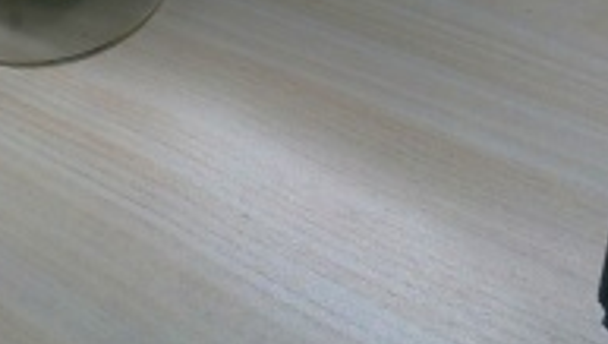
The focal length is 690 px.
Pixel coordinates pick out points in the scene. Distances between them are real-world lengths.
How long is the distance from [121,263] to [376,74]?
0.08 m

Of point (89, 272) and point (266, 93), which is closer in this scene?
point (89, 272)

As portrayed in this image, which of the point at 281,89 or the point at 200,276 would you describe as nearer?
the point at 200,276

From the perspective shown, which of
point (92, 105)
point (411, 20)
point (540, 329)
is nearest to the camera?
point (540, 329)

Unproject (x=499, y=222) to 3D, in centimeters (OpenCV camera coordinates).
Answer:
(3.8, 1.0, 14.4)

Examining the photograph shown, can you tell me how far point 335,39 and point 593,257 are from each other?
0.08 m

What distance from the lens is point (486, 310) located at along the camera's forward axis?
13.2 centimetres

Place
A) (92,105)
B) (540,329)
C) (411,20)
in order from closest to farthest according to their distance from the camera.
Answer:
(540,329)
(92,105)
(411,20)

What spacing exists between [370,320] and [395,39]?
7.7 cm

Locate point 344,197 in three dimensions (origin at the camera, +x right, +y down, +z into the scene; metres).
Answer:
(0.008, 0.005, 0.146)

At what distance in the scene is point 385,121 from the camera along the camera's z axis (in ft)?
0.52

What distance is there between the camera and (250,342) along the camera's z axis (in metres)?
0.13

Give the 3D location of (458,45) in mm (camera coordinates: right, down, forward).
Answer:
(38, -32, 175)

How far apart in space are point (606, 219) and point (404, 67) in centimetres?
5.5

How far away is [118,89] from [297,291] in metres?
0.07

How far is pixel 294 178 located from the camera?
0.15 meters

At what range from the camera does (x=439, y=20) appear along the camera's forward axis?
0.592ft

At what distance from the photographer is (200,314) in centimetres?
12.9

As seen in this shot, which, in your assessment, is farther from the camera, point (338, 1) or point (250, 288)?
point (338, 1)

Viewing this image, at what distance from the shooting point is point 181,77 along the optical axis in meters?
0.17

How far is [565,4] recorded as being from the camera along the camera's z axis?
0.19 meters

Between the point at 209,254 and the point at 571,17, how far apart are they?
113 millimetres

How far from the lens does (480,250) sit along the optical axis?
14.0 cm
